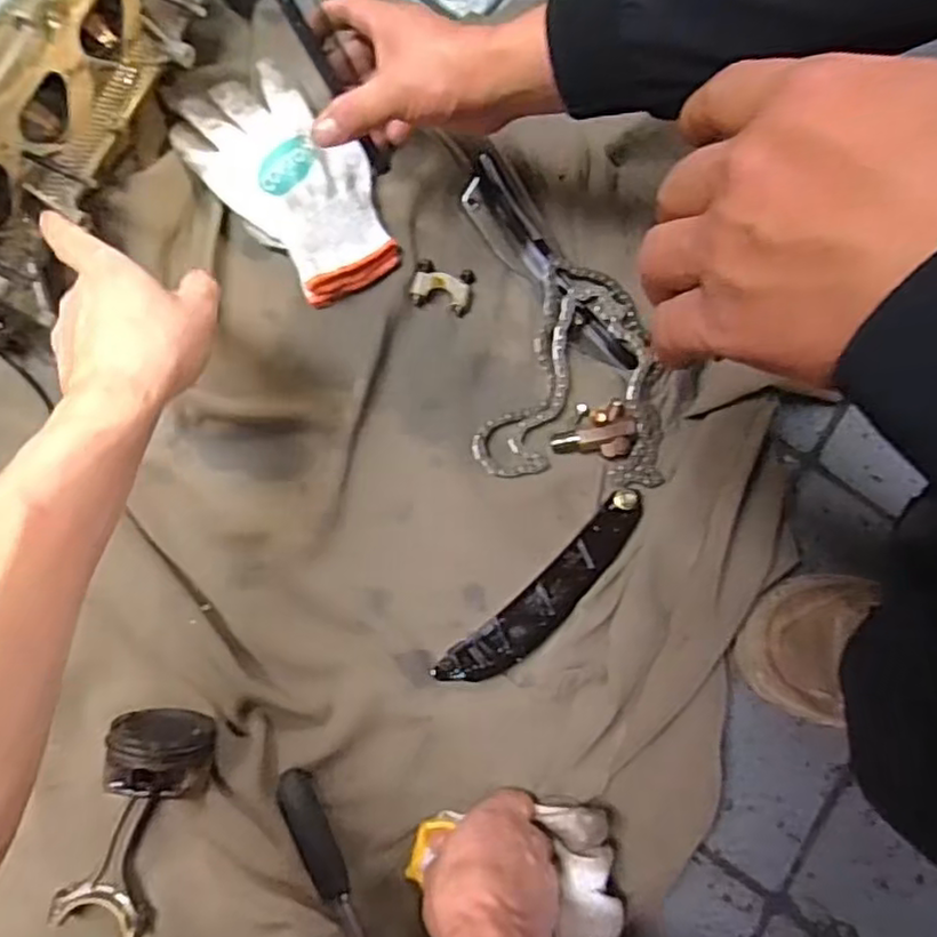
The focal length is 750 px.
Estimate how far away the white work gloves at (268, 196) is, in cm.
60.5
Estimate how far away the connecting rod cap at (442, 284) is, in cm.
63.3
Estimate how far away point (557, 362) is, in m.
0.612
